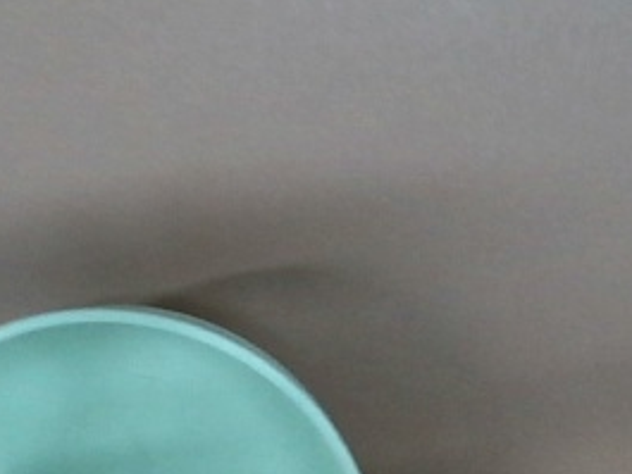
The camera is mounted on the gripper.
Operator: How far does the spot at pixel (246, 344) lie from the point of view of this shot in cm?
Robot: 25.2
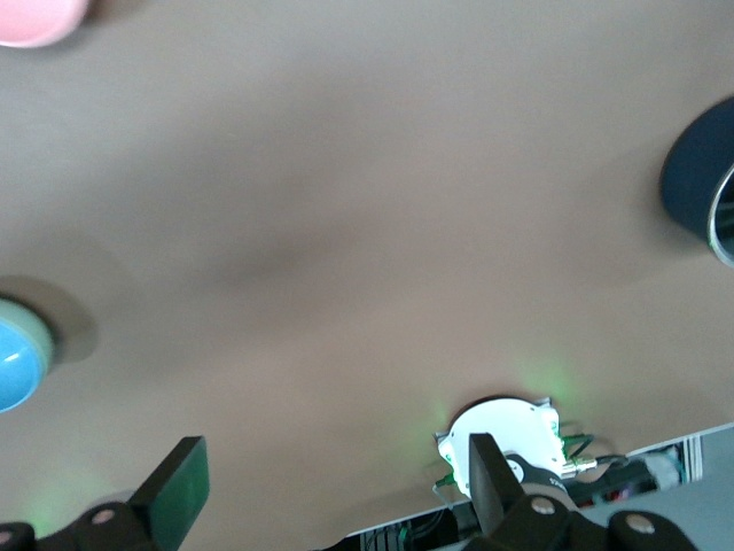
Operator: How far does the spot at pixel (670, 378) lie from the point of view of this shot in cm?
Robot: 65.5
